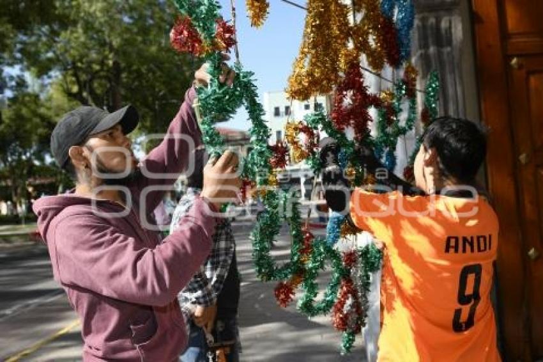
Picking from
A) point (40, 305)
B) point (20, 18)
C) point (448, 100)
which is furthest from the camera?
point (20, 18)

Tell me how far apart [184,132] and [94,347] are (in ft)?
3.26

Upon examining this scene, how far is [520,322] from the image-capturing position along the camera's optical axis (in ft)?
12.8

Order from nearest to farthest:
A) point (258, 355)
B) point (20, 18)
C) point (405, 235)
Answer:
point (405, 235) → point (258, 355) → point (20, 18)

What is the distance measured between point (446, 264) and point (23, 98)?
2822 centimetres

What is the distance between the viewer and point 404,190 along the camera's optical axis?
8.17 ft

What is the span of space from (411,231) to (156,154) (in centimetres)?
115

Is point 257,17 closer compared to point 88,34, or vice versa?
point 257,17

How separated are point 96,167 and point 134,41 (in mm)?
25441

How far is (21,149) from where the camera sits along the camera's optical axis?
1702 inches

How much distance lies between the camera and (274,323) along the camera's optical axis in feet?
23.0

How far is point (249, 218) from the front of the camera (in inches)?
108

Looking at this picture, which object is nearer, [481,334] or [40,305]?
[481,334]

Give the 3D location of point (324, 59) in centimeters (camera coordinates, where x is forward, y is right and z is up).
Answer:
(248, 22, 52)

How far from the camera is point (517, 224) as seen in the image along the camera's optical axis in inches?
152

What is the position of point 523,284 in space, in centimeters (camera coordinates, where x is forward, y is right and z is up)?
(388, 167, -69)

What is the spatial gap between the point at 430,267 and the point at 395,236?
0.16 meters

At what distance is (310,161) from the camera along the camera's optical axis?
2.42m

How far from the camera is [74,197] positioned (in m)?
1.89

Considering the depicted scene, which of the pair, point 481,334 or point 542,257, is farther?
point 542,257

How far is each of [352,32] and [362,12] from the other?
325 mm

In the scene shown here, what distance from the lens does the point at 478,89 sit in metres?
3.90

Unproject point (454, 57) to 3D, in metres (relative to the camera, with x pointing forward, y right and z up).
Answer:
(3.84, 1.20, 0.81)
